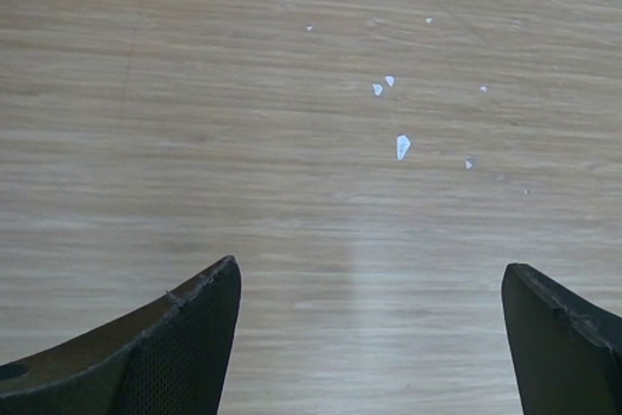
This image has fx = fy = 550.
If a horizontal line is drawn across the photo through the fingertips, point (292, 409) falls below it.
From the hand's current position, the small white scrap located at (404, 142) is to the right.
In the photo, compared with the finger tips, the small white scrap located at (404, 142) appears higher.
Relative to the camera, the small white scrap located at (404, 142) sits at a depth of 14 inches.
